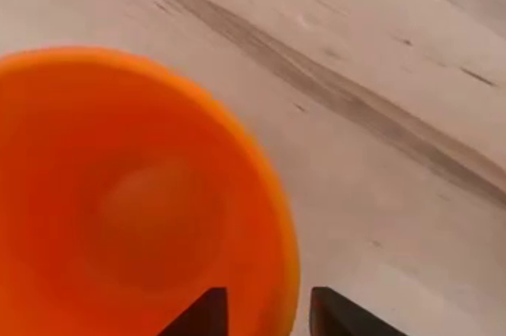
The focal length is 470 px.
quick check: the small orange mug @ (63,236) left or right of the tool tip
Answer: left
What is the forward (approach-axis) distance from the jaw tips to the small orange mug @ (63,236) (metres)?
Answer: 0.059 m
